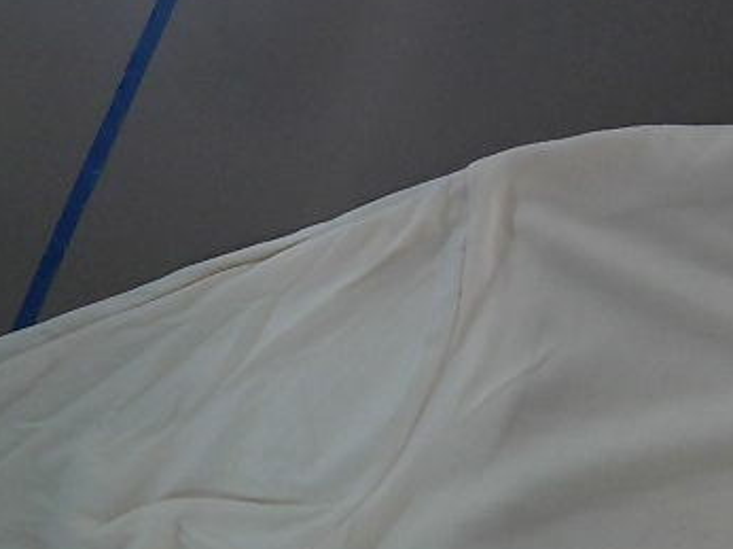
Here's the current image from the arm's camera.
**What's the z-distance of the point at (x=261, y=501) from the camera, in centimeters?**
35.3 cm

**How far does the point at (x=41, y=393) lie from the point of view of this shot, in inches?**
15.8 in

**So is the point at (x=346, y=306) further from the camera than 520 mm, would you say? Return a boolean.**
False

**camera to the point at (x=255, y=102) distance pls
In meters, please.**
0.395 m

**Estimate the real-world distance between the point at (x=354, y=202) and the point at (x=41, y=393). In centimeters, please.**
14.7 cm

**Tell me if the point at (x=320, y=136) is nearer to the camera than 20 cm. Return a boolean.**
False

